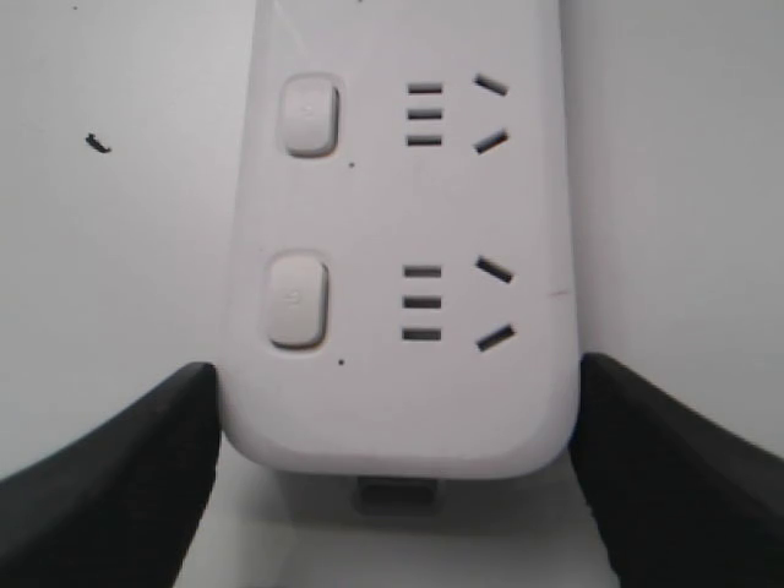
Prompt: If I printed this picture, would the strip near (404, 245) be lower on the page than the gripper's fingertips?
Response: no

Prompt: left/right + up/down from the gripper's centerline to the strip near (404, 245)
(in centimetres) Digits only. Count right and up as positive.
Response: (0.1, 3.4)

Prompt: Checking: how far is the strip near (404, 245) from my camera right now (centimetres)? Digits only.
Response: 11.8

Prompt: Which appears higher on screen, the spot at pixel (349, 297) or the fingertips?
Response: the spot at pixel (349, 297)

